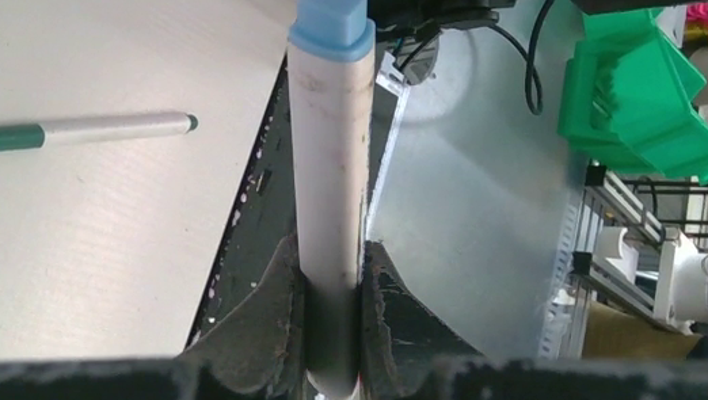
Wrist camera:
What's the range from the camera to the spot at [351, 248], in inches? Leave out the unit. 4.1
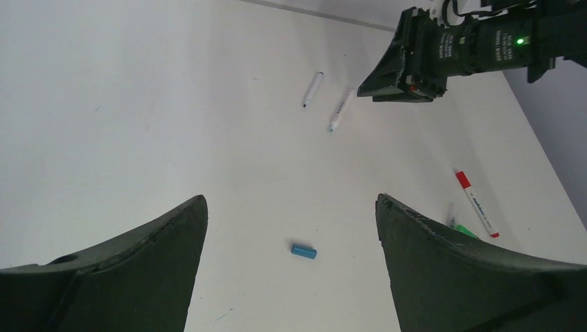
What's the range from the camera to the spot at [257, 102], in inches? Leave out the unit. 17.8
